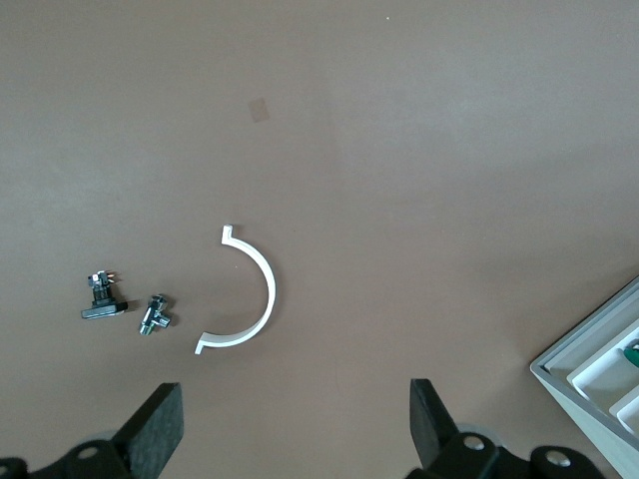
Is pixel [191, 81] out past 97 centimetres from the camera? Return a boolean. false
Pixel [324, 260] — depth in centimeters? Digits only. 56.4
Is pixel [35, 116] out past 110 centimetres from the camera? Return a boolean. false
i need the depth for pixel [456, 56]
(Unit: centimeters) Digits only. 53.0
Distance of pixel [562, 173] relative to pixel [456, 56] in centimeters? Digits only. 22.7
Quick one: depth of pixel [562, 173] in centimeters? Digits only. 55.7
